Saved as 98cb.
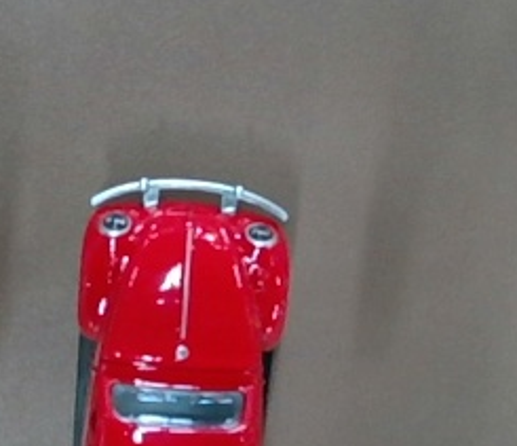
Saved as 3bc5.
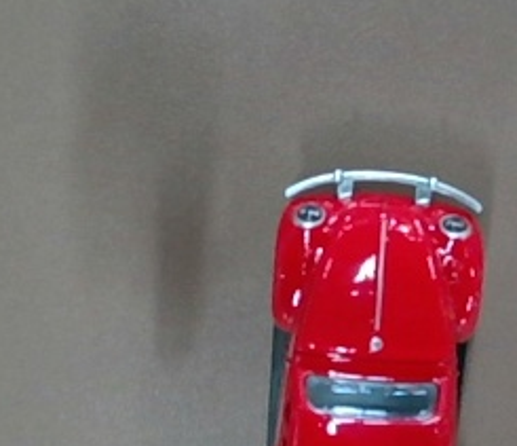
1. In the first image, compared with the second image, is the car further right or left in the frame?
left
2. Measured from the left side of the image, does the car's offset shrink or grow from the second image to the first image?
shrink
